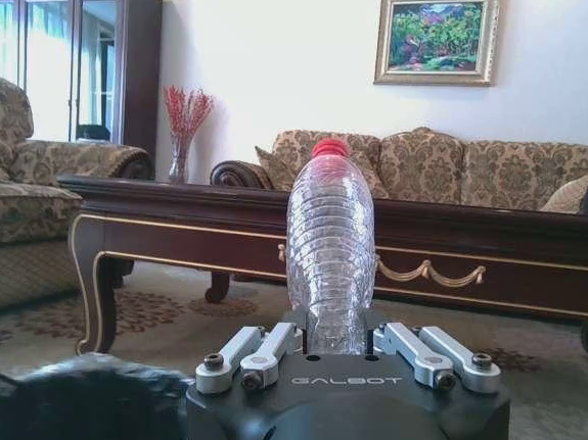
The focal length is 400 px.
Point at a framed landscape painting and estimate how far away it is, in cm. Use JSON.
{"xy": [438, 37], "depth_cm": 277.8}
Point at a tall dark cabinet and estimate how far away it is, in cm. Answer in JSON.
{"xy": [88, 63], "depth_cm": 311.6}
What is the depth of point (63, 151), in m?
1.855
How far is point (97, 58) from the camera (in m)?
3.085
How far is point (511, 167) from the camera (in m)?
2.405
